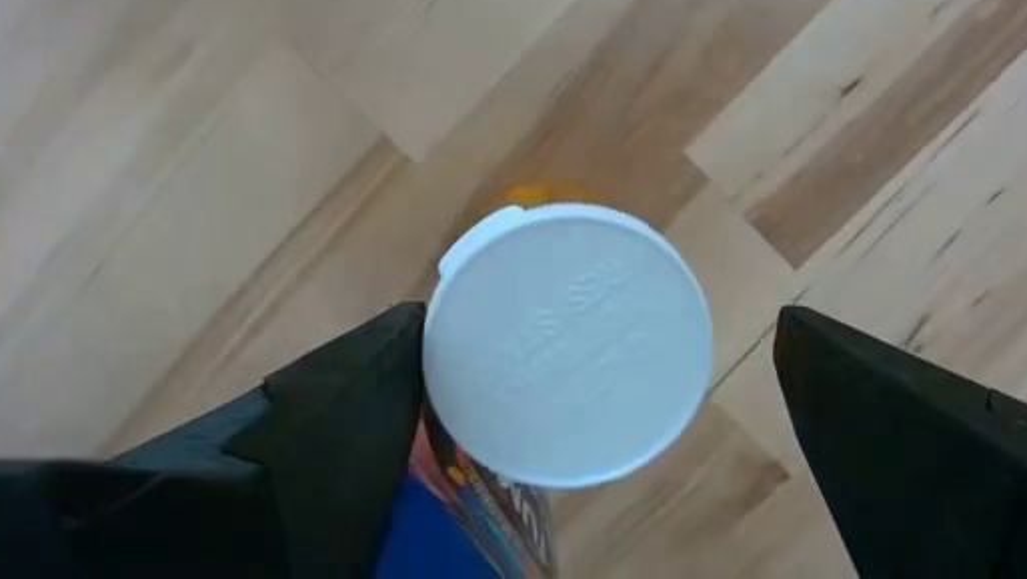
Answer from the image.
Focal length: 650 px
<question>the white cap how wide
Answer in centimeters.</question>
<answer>4.2 cm</answer>
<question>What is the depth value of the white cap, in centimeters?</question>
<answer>9.3 cm</answer>
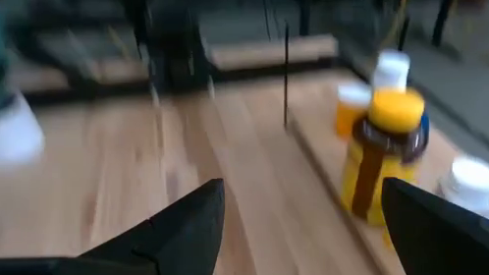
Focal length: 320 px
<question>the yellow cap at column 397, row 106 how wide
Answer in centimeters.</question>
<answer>4.6 cm</answer>
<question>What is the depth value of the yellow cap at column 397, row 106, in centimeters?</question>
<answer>27.6 cm</answer>
